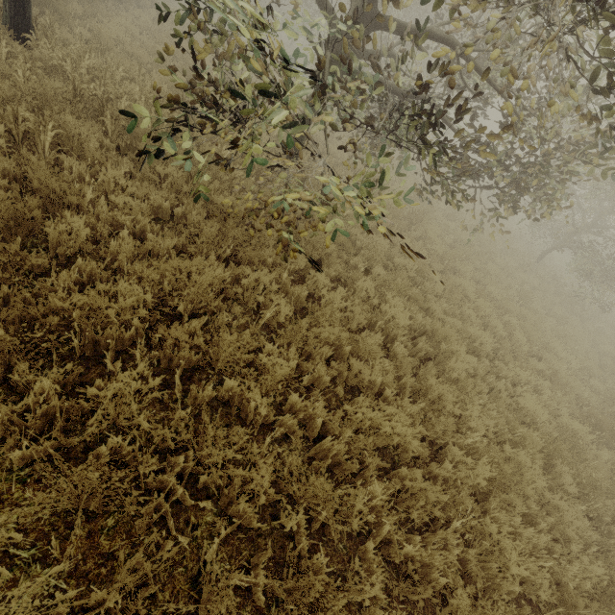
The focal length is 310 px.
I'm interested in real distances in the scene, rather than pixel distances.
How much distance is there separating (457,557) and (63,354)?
4708 mm

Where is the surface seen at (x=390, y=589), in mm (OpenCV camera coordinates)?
(803, 2725, 2971)

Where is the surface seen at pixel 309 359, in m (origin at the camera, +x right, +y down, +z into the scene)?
(0.03, 0.72, 4.21)

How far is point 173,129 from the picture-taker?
3514mm

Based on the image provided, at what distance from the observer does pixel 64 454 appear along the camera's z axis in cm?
249

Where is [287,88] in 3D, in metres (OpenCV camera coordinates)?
(-0.20, -2.23, 3.14)

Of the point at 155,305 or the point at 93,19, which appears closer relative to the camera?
the point at 155,305

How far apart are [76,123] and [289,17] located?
34796 mm

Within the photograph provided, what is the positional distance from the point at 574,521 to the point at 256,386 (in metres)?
4.67

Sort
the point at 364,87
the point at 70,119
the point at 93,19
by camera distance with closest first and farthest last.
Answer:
the point at 364,87 → the point at 70,119 → the point at 93,19

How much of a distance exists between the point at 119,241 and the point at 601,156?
729cm

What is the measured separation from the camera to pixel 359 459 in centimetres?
375

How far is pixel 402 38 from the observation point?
14.2 feet

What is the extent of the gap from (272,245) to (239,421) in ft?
11.1

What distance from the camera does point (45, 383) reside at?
2.38 meters

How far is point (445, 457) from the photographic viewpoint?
405 cm

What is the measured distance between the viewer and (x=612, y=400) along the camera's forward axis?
7.95 m

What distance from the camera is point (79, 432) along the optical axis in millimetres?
2625

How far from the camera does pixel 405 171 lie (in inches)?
616

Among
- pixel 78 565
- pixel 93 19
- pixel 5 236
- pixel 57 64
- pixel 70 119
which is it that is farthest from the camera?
pixel 93 19

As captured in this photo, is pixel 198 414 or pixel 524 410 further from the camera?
pixel 524 410

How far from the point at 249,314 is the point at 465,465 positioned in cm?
361

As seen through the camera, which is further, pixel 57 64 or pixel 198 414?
pixel 57 64
